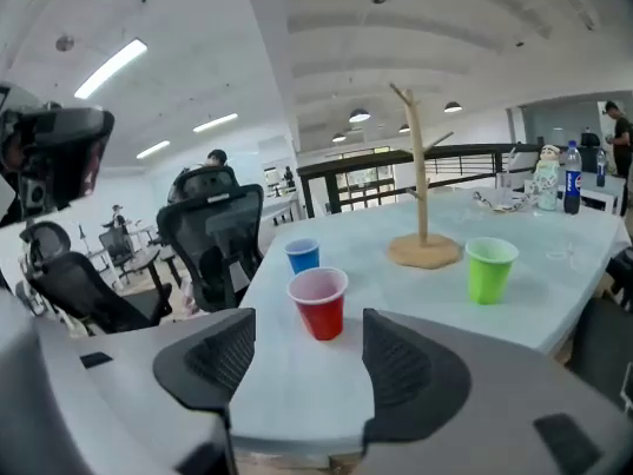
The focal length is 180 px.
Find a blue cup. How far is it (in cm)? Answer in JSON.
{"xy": [302, 252], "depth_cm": 34.3}
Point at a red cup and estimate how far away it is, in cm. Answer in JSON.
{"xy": [317, 290], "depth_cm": 25.2}
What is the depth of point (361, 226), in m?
0.621
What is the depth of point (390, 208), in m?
0.782
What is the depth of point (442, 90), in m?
4.380
